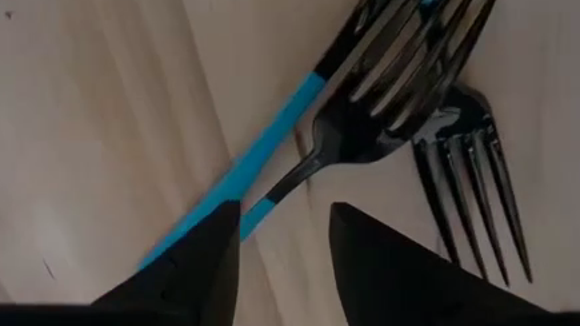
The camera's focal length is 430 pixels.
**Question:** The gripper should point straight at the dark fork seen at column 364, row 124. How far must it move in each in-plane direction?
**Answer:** right: 1.6 cm, up: 2.6 cm

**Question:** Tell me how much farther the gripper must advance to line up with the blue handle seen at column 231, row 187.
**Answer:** 2.4 cm

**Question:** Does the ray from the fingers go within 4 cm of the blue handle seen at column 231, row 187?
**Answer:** yep

